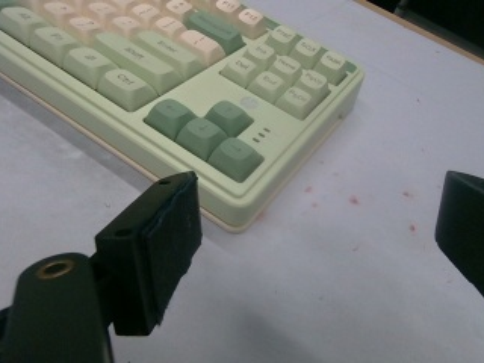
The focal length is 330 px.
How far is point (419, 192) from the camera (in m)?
0.212
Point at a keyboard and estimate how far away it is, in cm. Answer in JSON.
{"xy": [194, 85], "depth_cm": 17.9}
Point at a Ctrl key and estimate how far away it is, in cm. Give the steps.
Location: (123, 86)
Edge pixels: (104, 75), (145, 102)
Apparent size = sqrt((145 - 104)^2 + (102 - 75)^2) = 49 px
Real size: about 2.3 cm
Distance from the camera = focal length * real size / apparent size = 330 * 2.3 / 49 = 15.5 cm
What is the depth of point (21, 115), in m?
0.164
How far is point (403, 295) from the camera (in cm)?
15.8
